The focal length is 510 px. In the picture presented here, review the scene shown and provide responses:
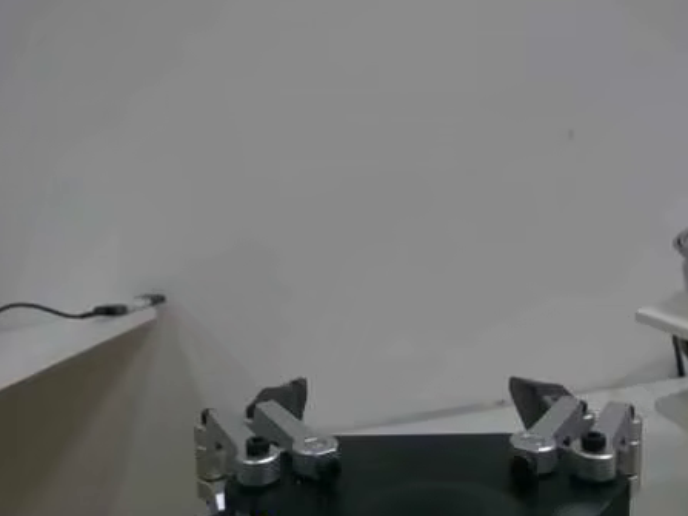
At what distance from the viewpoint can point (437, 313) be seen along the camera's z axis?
0.638 metres

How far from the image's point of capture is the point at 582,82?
580mm

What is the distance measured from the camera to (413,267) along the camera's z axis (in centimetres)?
63.5

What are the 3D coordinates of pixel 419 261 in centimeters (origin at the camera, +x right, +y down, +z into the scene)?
(9.6, 0.4, 63.3)

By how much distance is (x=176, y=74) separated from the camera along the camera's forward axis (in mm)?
648

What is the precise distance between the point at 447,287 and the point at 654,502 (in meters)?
0.318

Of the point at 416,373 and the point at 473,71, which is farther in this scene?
the point at 416,373

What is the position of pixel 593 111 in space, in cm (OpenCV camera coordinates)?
(29.8, -17.4, 58.3)

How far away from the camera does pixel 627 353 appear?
2.005 feet

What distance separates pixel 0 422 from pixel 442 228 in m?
0.669

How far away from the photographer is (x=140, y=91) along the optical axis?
0.657m

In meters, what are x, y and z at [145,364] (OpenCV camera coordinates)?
(-0.265, 0.143, 0.699)

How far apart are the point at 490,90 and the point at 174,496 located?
26.91 inches

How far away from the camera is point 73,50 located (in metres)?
0.664

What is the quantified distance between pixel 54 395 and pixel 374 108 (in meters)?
0.581

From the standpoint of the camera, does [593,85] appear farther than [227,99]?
No

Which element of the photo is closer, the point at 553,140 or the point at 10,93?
the point at 553,140

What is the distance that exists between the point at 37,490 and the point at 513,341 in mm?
698

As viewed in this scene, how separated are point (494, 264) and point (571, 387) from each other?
19.0 centimetres

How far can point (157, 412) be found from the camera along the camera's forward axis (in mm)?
705

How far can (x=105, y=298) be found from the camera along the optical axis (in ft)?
2.285
